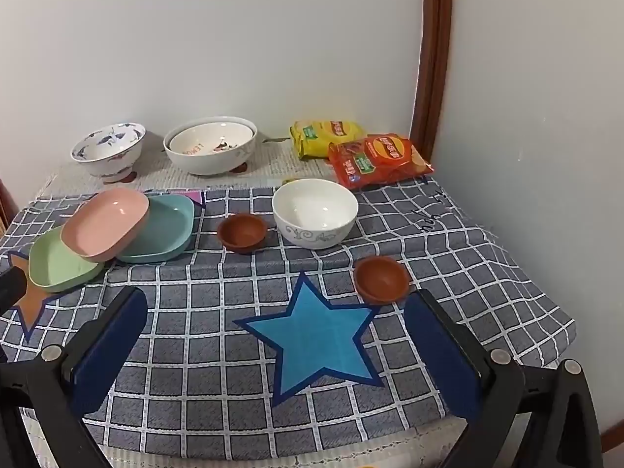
Question: The blue star near 315,337 to the brown bowl near 241,233, how far (mm)?
Answer: 191

Question: Determine the physical width of the white bowl near 315,212. [mm]
Answer: 118

Question: Which object lies further away from the lens, the brown bowl near 241,233 or the blue star near 315,337?
Answer: brown bowl

Question: depth from camera for the teal plate near 165,235
[mm]
Answer: 454

Question: How far is the white bowl near 315,212 to the teal plate near 165,235 (mm)?
Answer: 237

